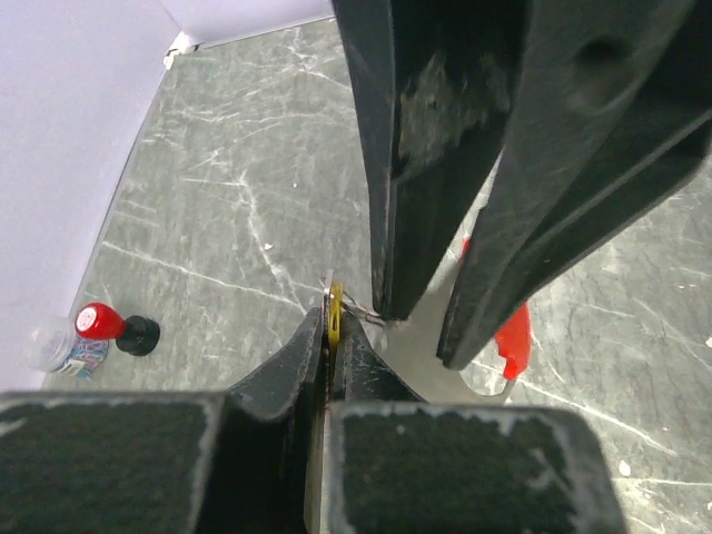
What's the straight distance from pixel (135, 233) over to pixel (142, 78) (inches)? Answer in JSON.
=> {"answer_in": 10.7}
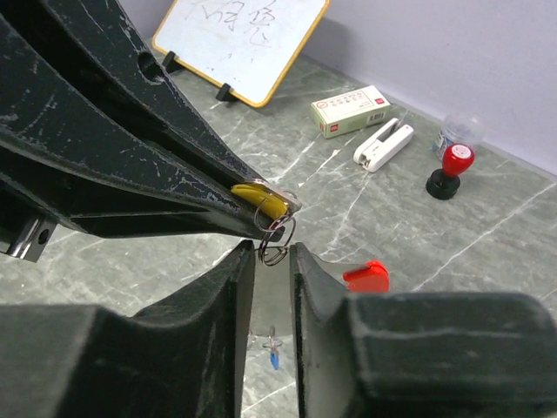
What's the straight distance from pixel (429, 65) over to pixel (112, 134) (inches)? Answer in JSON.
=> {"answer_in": 22.5}
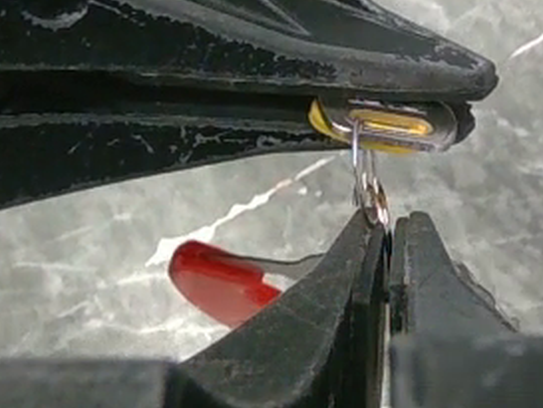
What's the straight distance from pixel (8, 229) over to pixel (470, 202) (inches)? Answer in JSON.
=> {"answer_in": 10.4}
